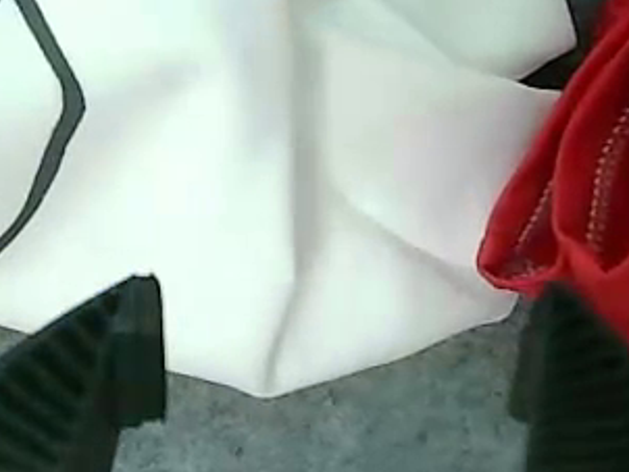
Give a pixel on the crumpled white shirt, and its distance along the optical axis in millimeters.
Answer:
[186,65], 169 millimeters

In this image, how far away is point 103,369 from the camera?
0.112 m

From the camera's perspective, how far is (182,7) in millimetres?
166

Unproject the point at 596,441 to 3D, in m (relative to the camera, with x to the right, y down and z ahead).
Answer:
(0.029, 0.021, 0.102)

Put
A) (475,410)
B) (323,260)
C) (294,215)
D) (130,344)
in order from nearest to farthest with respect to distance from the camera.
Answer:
(130,344) → (294,215) → (323,260) → (475,410)

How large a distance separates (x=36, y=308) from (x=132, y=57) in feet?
0.218

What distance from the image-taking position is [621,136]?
21.3cm

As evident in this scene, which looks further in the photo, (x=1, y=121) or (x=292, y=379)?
(x=292, y=379)

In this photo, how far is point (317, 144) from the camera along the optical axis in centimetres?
20.0

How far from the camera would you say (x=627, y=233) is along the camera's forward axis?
8.66 inches

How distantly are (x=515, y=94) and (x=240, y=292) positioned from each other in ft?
0.256

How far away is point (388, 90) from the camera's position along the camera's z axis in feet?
0.664

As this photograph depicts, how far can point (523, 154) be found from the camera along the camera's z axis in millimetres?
223

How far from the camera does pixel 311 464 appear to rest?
0.854ft

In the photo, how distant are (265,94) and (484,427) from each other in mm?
126

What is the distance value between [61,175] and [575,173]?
0.367 ft

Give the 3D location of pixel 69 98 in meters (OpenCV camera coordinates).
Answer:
(-0.044, -0.025, 0.165)

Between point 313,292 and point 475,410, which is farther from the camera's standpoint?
point 475,410
